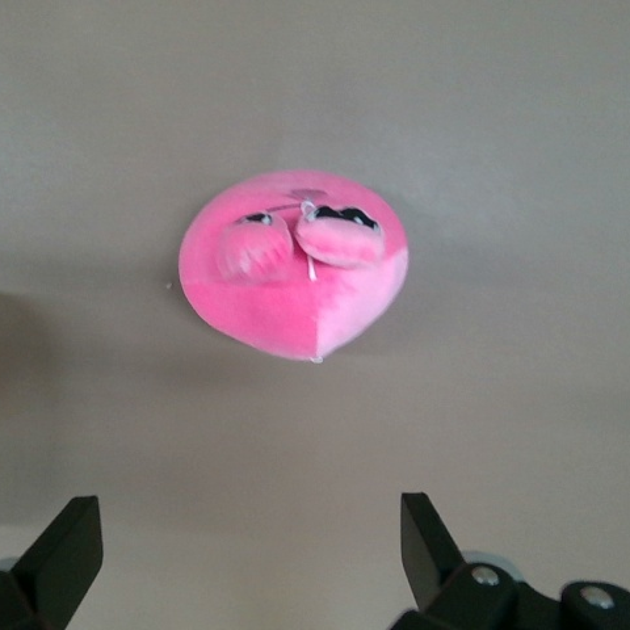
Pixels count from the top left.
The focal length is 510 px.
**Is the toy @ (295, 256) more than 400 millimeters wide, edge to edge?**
nope

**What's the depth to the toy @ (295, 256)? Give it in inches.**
13.4 inches

